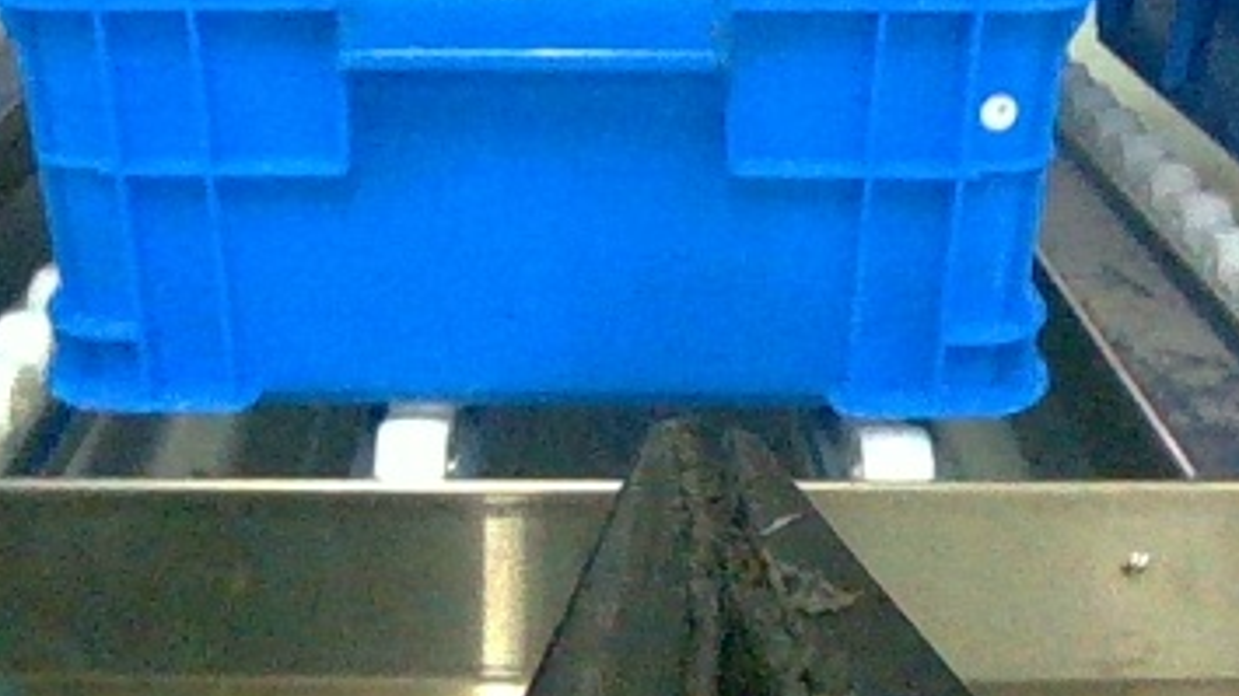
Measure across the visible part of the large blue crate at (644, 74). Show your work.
True size ≈ 28.3 cm
Edges: (25, 71), (1057, 76)
Size in pixels = √((1057 - 25)² + (76 - 71)²) = 1032 px
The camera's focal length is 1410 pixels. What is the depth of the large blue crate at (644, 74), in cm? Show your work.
Depth = focal length × true size / size in pixels = 1410 × 28.3 / 1032 = 38.7 cm
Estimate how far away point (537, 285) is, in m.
0.41
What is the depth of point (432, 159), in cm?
39.1
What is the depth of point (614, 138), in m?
0.39
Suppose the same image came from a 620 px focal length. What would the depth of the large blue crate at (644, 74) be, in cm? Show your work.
Depth = focal length × true size / size in pixels = 620 × 28.3 / 1032 = 17.0 cm
